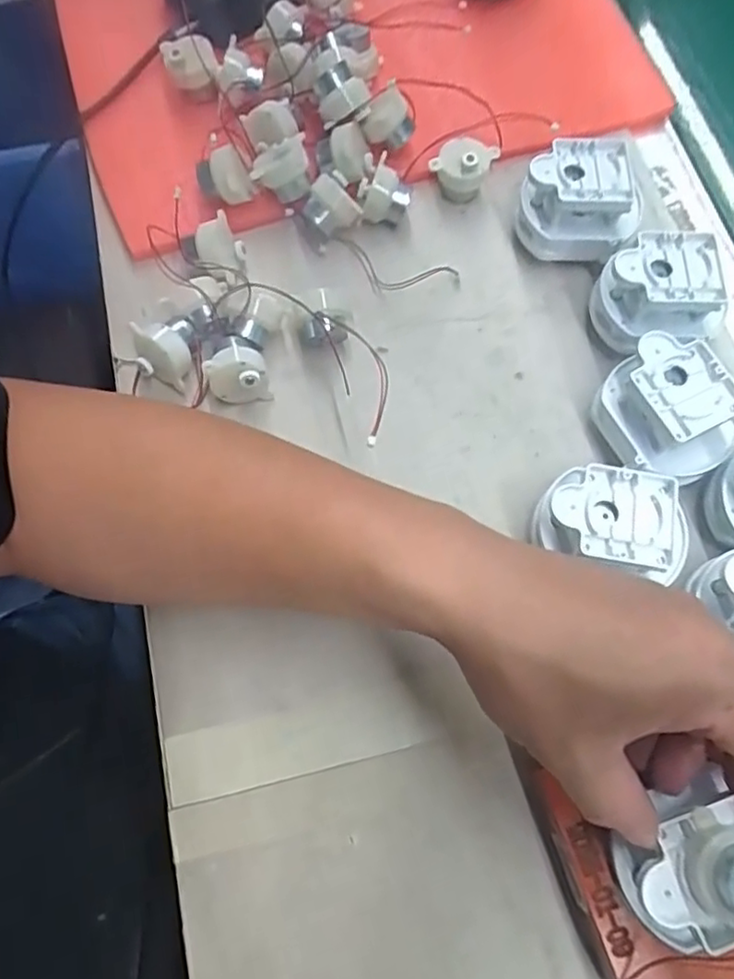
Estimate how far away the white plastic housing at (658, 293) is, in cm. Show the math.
Edge pixels: (589, 298), (727, 298)
Physical size ≈ 7.6 cm
Size in the image = 727 - 589 = 138 px
Focal length ≈ 630 px
Distance from the camera = focal length · physical size / size in the image = 630 · 7.6 / 138 = 34.7 cm
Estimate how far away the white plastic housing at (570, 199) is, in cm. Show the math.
Edge pixels: (518, 200), (641, 200)
Physical size ≈ 7.3 cm
Size in the image = 641 - 518 = 123 px
Distance from the camera = focal length · physical size / size in the image = 630 · 7.3 / 123 = 37.4 cm
